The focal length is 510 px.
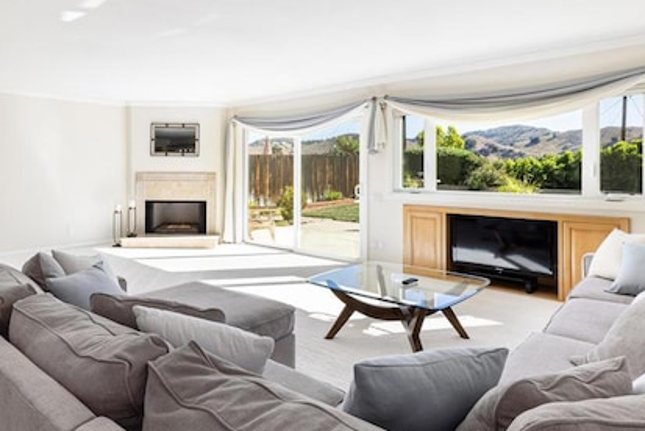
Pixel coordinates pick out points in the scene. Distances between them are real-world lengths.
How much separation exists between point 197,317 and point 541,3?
3.25m

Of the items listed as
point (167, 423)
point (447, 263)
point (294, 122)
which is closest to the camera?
point (167, 423)

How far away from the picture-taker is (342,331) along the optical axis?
3.78m

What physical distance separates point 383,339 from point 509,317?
4.10 feet

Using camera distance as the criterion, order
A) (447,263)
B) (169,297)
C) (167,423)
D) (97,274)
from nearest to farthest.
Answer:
1. (167,423)
2. (97,274)
3. (169,297)
4. (447,263)

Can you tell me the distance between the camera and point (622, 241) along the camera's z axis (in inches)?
145

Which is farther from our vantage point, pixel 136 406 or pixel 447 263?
pixel 447 263

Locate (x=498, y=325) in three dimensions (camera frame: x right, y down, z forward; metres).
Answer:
(1.32, 0.83, 4.06)

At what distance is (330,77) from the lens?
19.6 ft

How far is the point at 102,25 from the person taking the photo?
3755 millimetres

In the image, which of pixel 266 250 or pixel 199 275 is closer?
pixel 199 275

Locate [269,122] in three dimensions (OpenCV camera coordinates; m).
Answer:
(-0.79, -1.36, 7.31)

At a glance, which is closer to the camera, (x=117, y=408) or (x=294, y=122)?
(x=117, y=408)

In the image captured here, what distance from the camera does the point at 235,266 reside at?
6.16 metres

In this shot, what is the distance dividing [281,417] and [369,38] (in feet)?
12.9

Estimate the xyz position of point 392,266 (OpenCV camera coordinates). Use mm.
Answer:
(569, 415, 4334)

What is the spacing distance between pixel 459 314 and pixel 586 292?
1.22m

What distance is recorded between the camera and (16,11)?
3.35 m

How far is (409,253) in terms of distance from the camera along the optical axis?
596 cm

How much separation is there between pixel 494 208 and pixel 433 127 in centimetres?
121

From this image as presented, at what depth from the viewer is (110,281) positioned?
245 cm

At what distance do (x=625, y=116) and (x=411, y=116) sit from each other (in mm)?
2146

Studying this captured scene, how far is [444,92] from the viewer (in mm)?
5685
